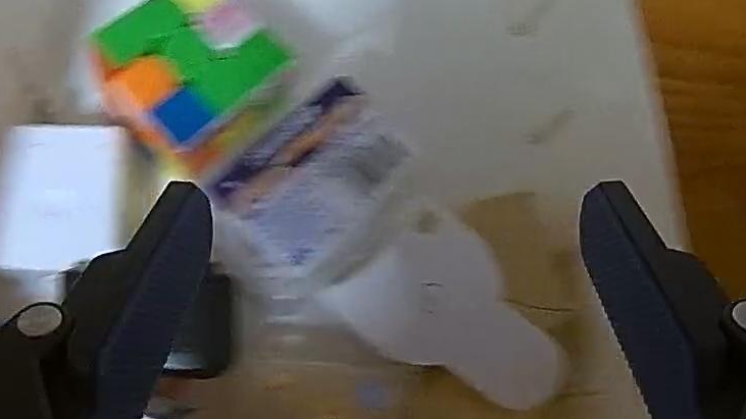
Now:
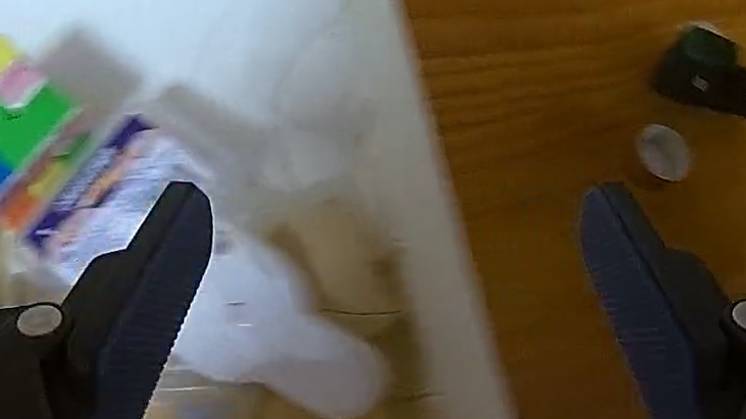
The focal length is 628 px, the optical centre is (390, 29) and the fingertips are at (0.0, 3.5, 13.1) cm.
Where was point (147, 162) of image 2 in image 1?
[351, 128]
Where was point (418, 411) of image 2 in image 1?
[571, 409]
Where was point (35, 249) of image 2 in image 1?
[219, 201]
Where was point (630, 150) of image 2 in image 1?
out of view
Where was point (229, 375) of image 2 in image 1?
[410, 357]
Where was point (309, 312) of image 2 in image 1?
[499, 300]
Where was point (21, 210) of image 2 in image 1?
[208, 158]
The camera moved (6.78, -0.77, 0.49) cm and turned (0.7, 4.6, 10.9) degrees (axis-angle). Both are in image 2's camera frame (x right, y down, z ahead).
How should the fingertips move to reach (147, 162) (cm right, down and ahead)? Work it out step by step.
Match in image 1: (351, 128)
Lens distortion: too large to triangulate
Depth ≈ 22.4 cm
Right of the camera ≈ -9.3 cm
Down from the camera ≈ 5.1 cm
From the fingertips = (right, down, depth) − fingertips = (-9.3, 5.1, 22.4) − (0.0, 3.5, 13.1) = (-9.3, 1.6, 9.3) cm
Between the fingers? no
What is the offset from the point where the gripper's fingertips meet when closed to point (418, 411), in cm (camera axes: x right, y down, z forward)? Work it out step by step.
Match in image 1: (571, 409)
Lens distortion: too large to triangulate
Depth ≈ 20.3 cm
Right of the camera ≈ 1.1 cm
Down from the camera ≈ 14.3 cm
From the fingertips = (right, down, depth) − fingertips = (1.1, 14.3, 20.3) − (0.0, 3.5, 13.1) = (1.1, 10.8, 7.2) cm
Between the fingers? no
